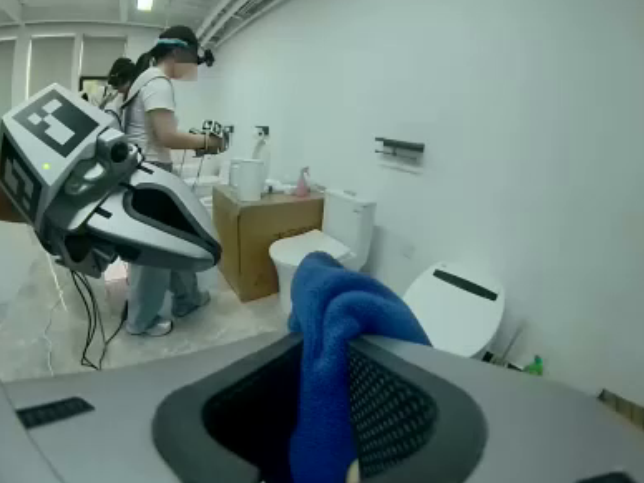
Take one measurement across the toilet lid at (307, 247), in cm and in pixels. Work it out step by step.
Physical size ≈ 44.1 cm
Edges: (269, 252), (340, 243)
Size in pixels = √((340 − 269)² + (252 − 243)²) = 72 px
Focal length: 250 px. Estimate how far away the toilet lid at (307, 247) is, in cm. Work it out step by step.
Distance from the camera = focal length × physical size ÷ size in pixels = 250 × 44.1 ÷ 72 = 153.1 cm
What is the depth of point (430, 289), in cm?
104.5
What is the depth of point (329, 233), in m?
1.728
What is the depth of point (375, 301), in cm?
10.2
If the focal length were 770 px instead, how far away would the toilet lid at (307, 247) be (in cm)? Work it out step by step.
Distance from the camera = focal length × physical size ÷ size in pixels = 770 × 44.1 ÷ 72 = 471.6 cm
